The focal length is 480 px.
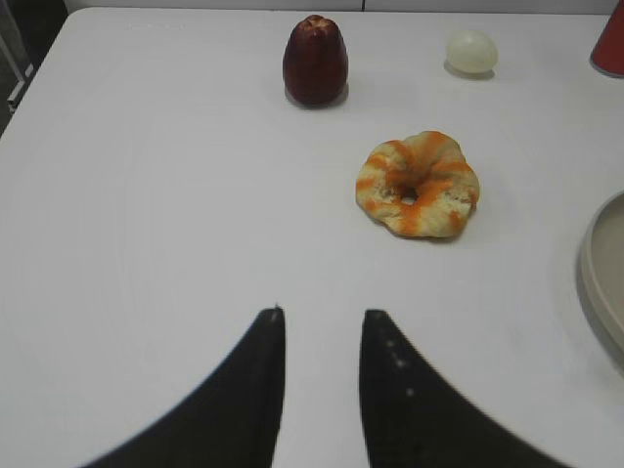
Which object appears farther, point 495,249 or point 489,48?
point 489,48

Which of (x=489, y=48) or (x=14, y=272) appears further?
(x=489, y=48)

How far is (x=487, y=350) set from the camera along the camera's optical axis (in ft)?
1.125

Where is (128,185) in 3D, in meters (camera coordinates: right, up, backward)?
(-0.158, 0.042, -0.415)

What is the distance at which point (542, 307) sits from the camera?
0.365m

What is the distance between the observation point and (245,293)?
357 mm

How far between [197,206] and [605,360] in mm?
328

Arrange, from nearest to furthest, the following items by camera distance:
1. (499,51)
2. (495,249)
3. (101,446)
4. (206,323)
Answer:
(101,446) < (206,323) < (495,249) < (499,51)

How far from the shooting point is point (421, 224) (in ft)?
1.248

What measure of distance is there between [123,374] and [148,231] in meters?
0.116

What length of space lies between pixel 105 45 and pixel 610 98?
565 mm

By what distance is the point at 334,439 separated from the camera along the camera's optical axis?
305 mm

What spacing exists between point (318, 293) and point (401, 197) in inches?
4.51

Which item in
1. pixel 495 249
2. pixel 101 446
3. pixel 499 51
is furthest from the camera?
pixel 499 51

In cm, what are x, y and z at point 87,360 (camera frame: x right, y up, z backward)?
(-14.8, -8.3, -32.3)

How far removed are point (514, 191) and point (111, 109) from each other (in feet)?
1.281

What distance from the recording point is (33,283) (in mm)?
353

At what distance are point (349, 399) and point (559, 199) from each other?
26.4cm

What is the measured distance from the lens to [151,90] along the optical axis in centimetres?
49.6

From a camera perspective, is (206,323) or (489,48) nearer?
(206,323)

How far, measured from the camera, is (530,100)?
51.8cm

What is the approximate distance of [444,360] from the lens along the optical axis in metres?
0.336

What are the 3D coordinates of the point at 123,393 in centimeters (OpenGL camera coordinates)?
(-12.0, -10.1, -31.2)
